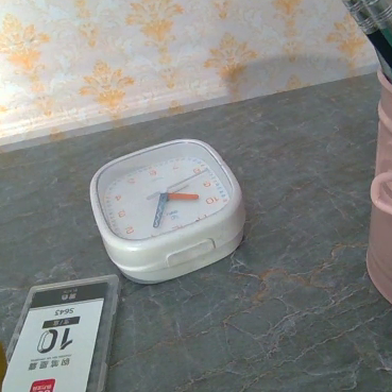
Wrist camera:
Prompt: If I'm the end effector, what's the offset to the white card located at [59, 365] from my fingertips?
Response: left by 7.8 centimeters, then down by 9.2 centimeters, then forward by 8.3 centimeters

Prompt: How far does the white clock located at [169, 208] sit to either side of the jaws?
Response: left by 2.9 centimeters

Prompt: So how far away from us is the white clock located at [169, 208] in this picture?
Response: 26.0 centimeters

